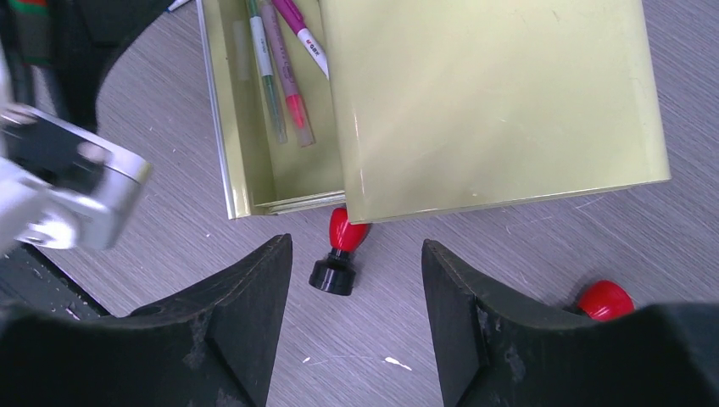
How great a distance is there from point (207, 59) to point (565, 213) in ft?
1.089

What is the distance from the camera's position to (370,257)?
0.359 metres

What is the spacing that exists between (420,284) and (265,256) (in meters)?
0.260

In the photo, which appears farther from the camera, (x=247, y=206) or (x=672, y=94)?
(x=672, y=94)

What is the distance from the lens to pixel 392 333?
0.355 m

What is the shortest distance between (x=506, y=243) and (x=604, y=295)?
0.092 m

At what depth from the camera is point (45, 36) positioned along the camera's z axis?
12.0 cm

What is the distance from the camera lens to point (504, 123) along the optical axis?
167 millimetres

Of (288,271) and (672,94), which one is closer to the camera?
(288,271)

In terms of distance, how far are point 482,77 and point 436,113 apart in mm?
26

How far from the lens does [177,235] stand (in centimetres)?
37.3

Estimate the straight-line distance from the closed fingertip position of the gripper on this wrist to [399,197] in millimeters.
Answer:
40

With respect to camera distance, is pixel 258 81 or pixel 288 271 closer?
pixel 288 271

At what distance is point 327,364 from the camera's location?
1.176 ft

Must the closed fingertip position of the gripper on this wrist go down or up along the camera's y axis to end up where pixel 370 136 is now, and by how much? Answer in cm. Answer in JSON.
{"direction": "up", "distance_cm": 5.1}

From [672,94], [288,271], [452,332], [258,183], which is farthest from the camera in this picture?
[672,94]

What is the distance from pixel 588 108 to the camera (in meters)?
0.160

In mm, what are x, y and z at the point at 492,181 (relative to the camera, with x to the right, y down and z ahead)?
(60, -10, 168)

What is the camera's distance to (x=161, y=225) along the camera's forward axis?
37.5 cm

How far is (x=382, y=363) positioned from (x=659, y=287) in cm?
27.0

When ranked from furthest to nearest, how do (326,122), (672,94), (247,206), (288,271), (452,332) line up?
(672,94) → (326,122) → (247,206) → (288,271) → (452,332)

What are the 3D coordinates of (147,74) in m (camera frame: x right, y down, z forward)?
(-0.225, -0.137, 0.382)

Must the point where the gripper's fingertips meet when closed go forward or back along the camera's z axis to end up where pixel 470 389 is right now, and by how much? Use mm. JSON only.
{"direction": "back", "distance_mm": 66}

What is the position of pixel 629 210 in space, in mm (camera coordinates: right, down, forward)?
(255, 6, 345)

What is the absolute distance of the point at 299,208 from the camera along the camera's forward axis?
259 mm

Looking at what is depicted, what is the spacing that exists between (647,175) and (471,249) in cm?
20.7

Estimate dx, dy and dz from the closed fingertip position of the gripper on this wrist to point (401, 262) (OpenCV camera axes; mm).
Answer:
(42, 39, 208)
